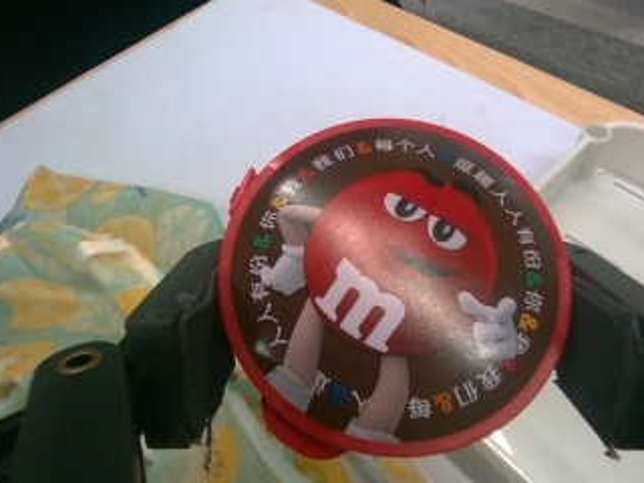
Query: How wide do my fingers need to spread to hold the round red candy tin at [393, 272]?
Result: ~6.3 cm
